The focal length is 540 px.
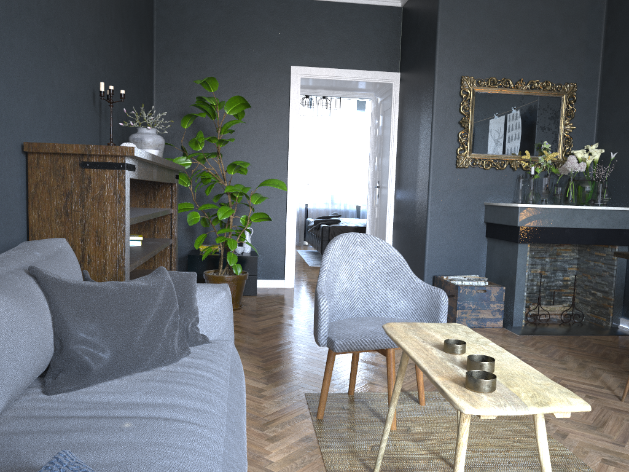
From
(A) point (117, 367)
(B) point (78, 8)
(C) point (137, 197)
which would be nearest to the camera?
(A) point (117, 367)

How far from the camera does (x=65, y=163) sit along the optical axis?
2350 millimetres

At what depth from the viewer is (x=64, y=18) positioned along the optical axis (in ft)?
9.22

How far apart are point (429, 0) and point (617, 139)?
199cm

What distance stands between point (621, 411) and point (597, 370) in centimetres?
68

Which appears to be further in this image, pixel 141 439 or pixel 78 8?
pixel 78 8

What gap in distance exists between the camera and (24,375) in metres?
1.40

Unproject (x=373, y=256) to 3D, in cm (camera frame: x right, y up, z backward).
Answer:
(29, -6, -267)

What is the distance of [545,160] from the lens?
4.75 meters

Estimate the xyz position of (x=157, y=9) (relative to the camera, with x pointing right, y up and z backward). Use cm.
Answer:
(-154, 231, -535)

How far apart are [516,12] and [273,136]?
8.21ft

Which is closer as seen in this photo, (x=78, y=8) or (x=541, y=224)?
(x=78, y=8)

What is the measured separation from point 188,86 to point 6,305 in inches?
176

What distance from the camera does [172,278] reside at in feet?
6.87

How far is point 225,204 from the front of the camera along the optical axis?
4.71 metres

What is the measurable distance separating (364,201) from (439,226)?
5714 mm

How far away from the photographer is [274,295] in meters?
5.29

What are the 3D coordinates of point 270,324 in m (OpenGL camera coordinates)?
(-0.33, -0.60, -4.11)

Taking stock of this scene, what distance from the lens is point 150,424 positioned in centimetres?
134

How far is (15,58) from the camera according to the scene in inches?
87.9

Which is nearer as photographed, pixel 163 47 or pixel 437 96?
pixel 437 96

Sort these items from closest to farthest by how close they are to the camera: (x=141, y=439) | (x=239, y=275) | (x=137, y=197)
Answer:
(x=141, y=439) → (x=137, y=197) → (x=239, y=275)

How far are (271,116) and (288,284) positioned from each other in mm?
1742
